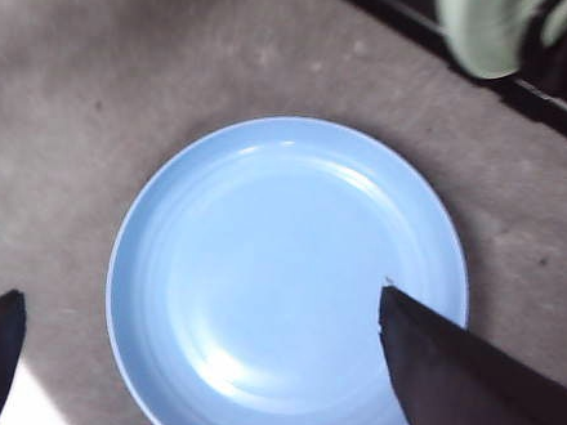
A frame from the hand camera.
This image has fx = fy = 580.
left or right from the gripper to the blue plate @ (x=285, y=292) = right
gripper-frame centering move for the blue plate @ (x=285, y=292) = 4.8 centimetres to the right / 11.7 centimetres down
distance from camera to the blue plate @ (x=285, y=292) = 33.6 centimetres
